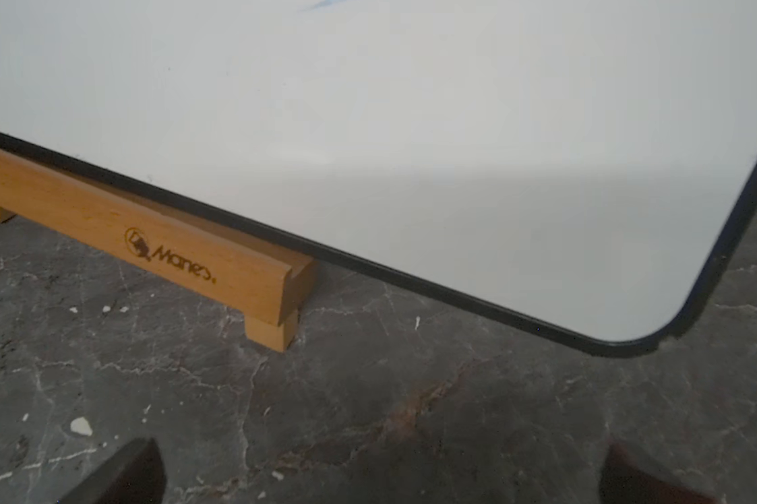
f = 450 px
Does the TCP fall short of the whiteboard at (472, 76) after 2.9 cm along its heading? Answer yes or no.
yes
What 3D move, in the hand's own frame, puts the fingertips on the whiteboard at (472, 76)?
2.3 cm right; 5.9 cm up; 7.3 cm forward
